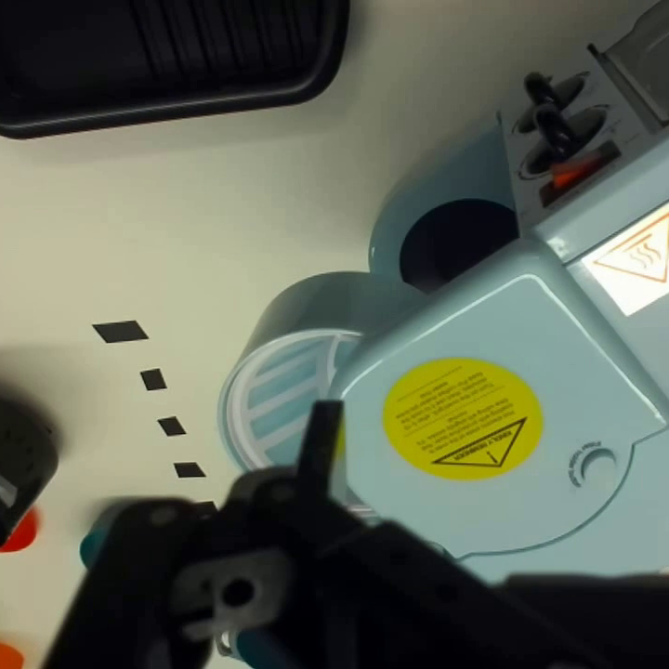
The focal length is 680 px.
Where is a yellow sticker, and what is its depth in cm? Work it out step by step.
Location: (462, 414)
Edge pixels: (383, 419), (542, 419)
Span in pixels = 542 - 383 = 159 px
Physical span ~ 6.6 cm
Distance from the camera = focal length * physical span / span in pixels = 680 * 6.6 / 159 = 28.2 cm
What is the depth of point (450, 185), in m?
0.428
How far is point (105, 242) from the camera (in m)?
0.481
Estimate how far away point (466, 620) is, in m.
0.080
